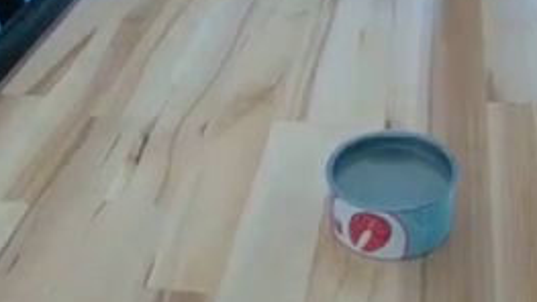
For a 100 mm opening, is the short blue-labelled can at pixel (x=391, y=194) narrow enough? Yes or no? yes
